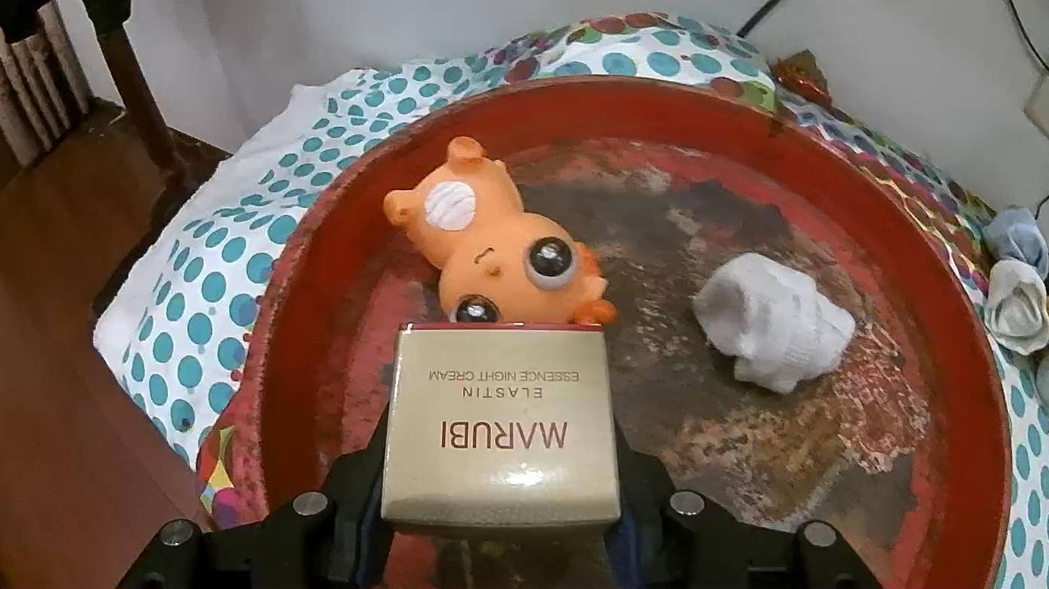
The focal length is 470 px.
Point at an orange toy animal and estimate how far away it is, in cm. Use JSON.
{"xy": [507, 265], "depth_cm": 14.2}
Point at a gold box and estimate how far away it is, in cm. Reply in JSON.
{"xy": [499, 422], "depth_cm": 8.4}
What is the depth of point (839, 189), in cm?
20.9
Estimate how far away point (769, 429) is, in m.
0.153
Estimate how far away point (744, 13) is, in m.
0.316
